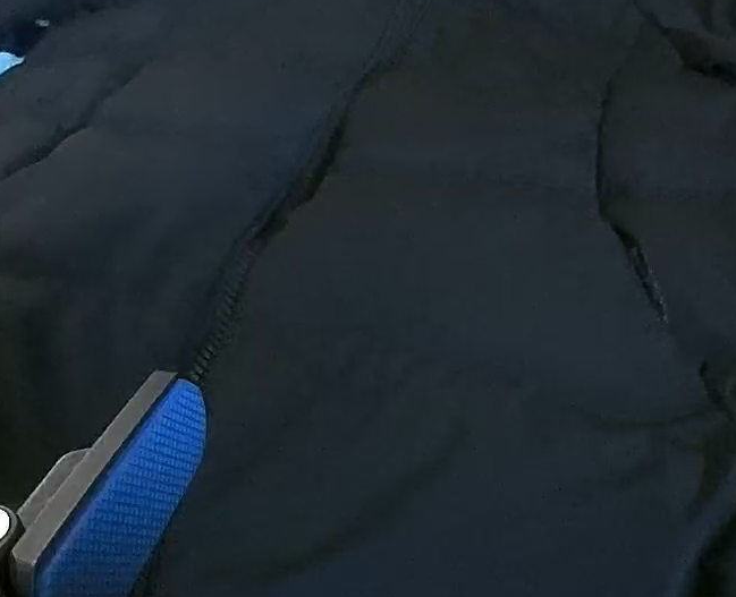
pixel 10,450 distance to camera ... 0.240 m
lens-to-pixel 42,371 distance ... 0.259 m
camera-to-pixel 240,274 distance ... 0.279 m
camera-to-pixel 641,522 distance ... 0.188 m
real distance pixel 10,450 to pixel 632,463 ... 0.221 m
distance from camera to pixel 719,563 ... 0.178 m
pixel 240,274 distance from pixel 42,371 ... 0.092 m
